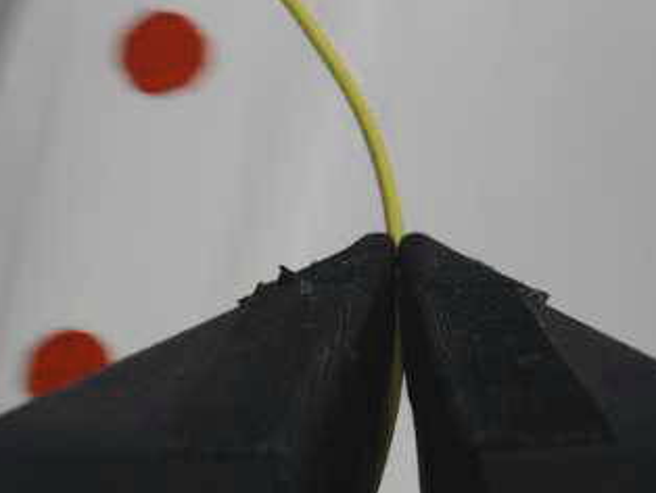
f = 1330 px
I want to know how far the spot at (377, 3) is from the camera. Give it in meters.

0.271 meters

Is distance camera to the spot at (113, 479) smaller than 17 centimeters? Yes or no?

yes

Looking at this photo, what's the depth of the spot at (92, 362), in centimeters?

23.8 centimeters

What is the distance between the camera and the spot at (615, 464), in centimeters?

7.5 centimeters

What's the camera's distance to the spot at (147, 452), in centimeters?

7.5 centimeters

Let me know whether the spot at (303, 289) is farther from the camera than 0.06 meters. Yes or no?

yes

